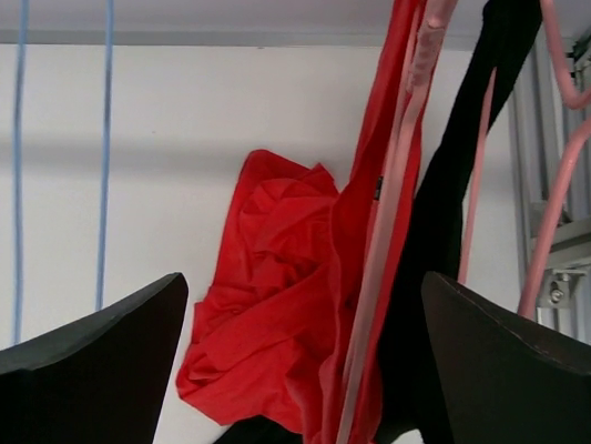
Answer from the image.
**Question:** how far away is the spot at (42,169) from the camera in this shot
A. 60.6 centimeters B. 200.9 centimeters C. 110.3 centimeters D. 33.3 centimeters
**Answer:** A

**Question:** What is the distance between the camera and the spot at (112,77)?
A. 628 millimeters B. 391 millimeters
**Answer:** A

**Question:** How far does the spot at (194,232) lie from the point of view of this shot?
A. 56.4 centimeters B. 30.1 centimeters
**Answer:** A

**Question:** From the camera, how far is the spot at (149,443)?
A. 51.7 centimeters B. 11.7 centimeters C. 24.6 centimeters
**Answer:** B

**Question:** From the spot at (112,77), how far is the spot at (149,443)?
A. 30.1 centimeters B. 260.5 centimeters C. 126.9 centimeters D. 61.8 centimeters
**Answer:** D

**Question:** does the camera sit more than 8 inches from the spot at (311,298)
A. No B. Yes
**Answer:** B

